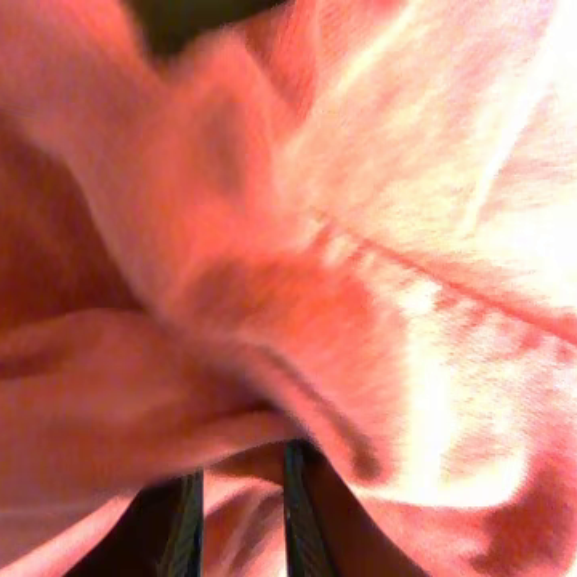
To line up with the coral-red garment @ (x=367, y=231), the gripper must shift right.
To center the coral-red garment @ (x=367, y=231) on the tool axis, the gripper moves 0.024 m to the right and 0.040 m up.
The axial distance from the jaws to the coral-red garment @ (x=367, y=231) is 0.022 m.
